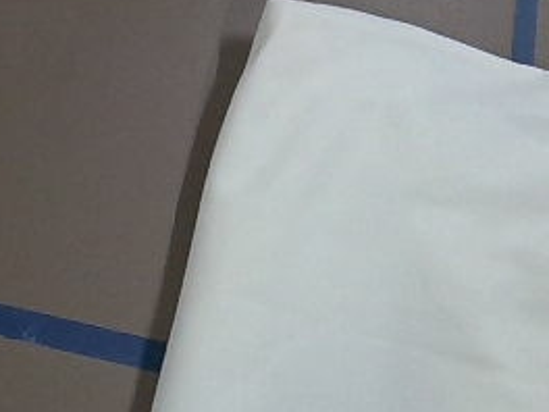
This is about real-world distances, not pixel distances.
The Euclidean distance from point <510, 290> to point <498, 144> measures 55mm.
The Euclidean distance from point <312, 273> to point <111, 42> measures 106mm.
The Euclidean distance from point <525, 369> to point <416, 340> measures 42mm.
The distance between the lens and point <525, 369> is 359mm.
The range from the camera to point <111, 42> is 333mm.
The distance between the camera and point <498, 144> comes out to 377mm.
Point <181, 290> sits 321mm from the camera.
